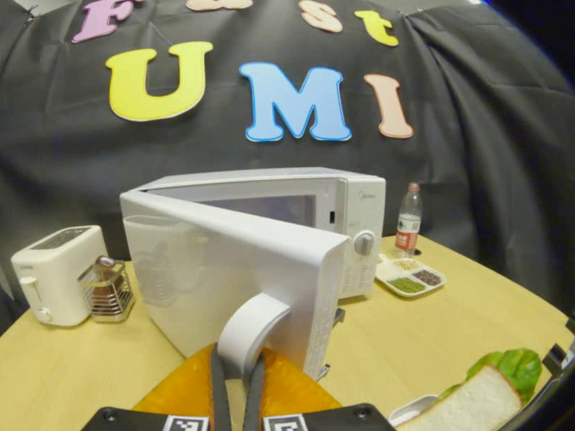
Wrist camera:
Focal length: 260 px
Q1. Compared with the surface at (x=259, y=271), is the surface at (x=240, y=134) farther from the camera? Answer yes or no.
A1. yes

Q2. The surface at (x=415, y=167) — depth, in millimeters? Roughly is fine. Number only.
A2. 934

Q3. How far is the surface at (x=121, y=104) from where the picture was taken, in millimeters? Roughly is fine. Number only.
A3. 562

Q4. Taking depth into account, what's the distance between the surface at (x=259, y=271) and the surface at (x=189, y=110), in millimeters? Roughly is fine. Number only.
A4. 695

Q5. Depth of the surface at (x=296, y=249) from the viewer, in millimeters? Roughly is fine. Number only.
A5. 120

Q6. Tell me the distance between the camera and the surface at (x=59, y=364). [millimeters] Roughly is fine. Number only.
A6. 212

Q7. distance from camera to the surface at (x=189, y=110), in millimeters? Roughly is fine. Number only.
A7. 651

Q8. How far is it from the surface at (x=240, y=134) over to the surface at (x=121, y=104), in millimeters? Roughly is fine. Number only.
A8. 376

